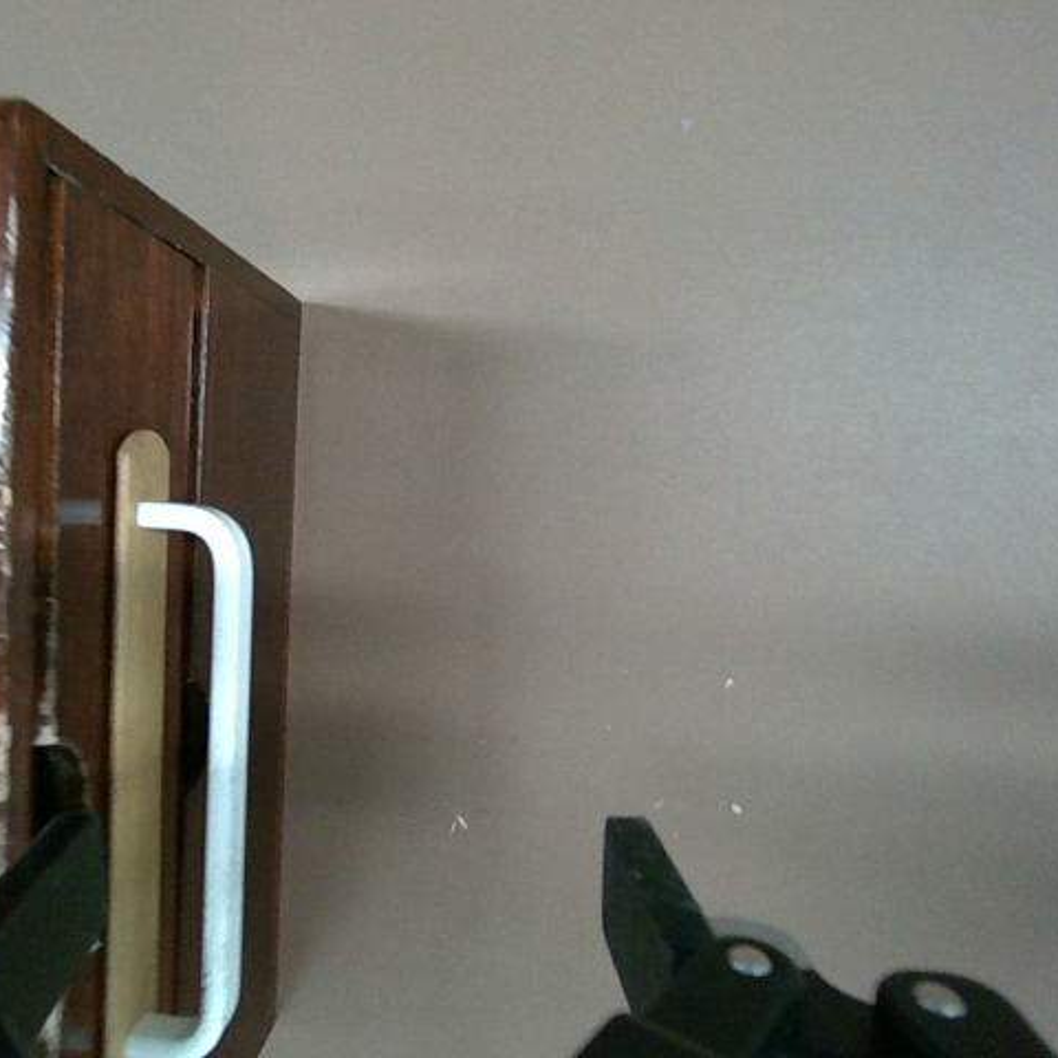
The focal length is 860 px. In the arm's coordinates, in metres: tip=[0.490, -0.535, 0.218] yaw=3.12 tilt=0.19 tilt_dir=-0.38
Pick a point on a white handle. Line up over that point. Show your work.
White handle: pixel (219, 1003)
Going straight down, the gripper lands at: (475, 665)
Error right in the picture ≈ -0.059 m
Error up in the picture ≈ -0.074 m
Picture right, in the arm's axes = (cos(yaw), sin(yaw)) = (cos(3.12), sin(3.12)) = (-1.000, 0.022)
Picture up, in the arm's axes = (-sin(yaw), cos(yaw)) = (-0.022, -1.000)
Move = error right × picture right + error up × picture up = -0.059 × (-1.000, 0.022) + (-0.074) × (-0.022, -1.000) = (0.061, 0.073) m
Goal = tip + move = (0.490, -0.535) + (0.061, 0.073) = (0.551, -0.462) m
Distance to move = √(0.061² + 0.073²) = 0.095 m
Lined up before moving (within 0.02 m)? 0.095 ≥ 0.02, so no
